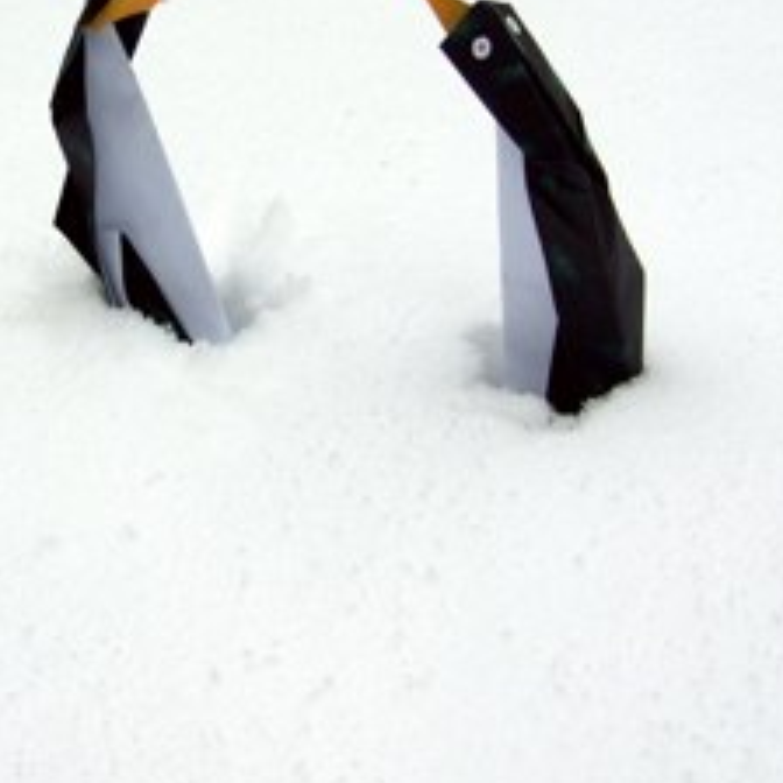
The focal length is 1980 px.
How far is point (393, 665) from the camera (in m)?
0.604
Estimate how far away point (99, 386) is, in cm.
70.9
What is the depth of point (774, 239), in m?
0.765
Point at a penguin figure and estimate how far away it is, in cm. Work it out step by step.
Pixel: (547, 214)
Edge pixels: (487, 1), (595, 396)
Size in pixels = sqrt((595 - 487)^2 + (396 - 1)^2) = 409 px
Actual size ≈ 13.5 cm
Distance = focal length * actual size / size in pixels = 1980 * 13.5 / 409 = 65.4 cm
